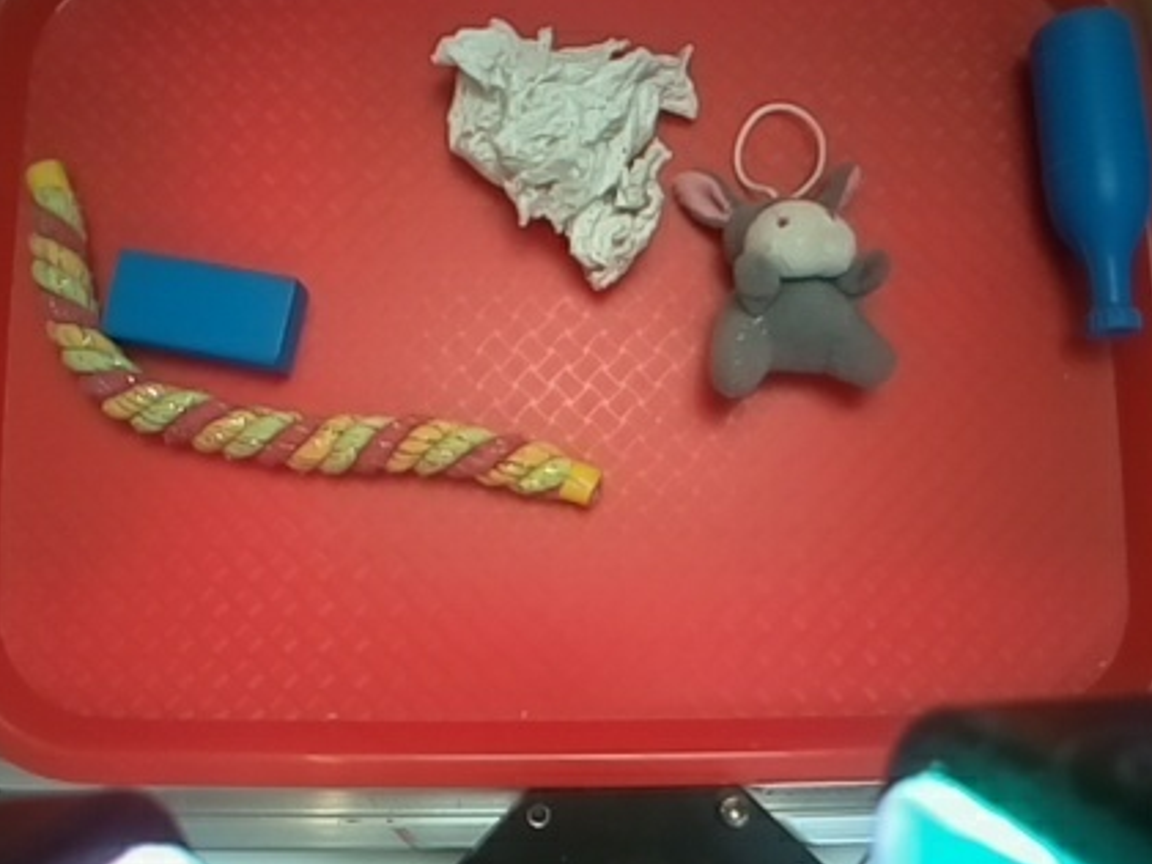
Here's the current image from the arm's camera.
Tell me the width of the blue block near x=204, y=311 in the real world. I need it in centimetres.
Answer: 3.0 centimetres.
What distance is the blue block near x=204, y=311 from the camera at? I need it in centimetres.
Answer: 28.1 centimetres.
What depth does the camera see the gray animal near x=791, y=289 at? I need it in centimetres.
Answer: 26.7 centimetres.
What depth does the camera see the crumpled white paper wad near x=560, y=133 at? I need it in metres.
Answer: 0.272 metres.
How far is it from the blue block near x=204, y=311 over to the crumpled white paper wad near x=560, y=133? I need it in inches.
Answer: 4.9 inches.
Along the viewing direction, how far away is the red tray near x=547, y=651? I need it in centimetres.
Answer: 28.4 centimetres.
